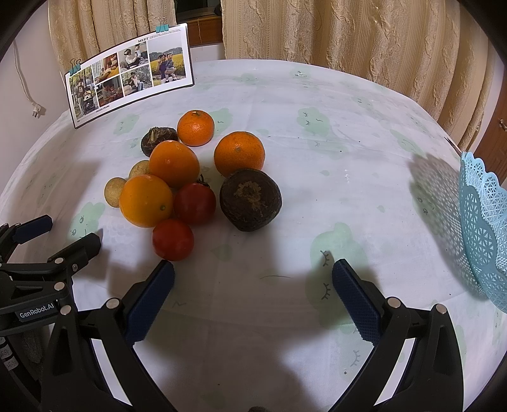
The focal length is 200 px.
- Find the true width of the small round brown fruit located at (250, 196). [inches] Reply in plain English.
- Somewhere near 1.5 inches.
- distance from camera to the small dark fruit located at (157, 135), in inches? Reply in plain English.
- About 6.7 inches.
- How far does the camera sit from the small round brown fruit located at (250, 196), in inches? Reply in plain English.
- Its depth is about 4.7 inches.
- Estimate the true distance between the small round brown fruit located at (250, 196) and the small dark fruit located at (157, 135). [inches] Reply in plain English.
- About 5.0 inches.
